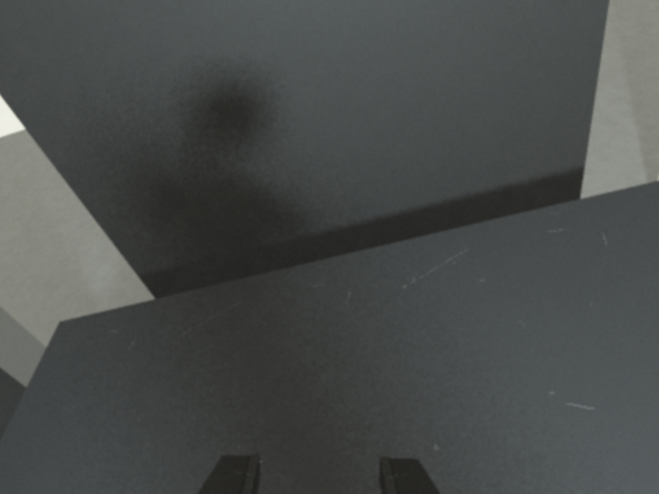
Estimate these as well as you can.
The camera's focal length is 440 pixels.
Q1. Can you tell if the spot at pixel (x=286, y=240) is closer to the camera than the spot at pixel (x=518, y=350)?
A1. No.

Q2. Depth of the spot at pixel (x=545, y=330) from the viewer? No need to be exact.
A2. Close to 37 cm.

Q3. How far from the camera would you say the spot at pixel (x=286, y=448) is? No need to be exact.
A3. About 35 cm.

Q4. Please tell me the depth of the spot at pixel (x=337, y=22) as seen from the camera. No need to be exact.
A4. 52 cm from the camera.

Q5. The spot at pixel (x=419, y=181) or the spot at pixel (x=317, y=463), farther from camera?
A5. It's the spot at pixel (x=419, y=181).

Q6. Tell me how far it is between the spot at pixel (x=518, y=350) and the spot at pixel (x=337, y=22). No need to be exact.
A6. About 41 cm.

Q7. How far is the spot at pixel (x=286, y=240) to the spot at pixel (x=286, y=448)? No need to be exact.
A7. roughly 42 cm

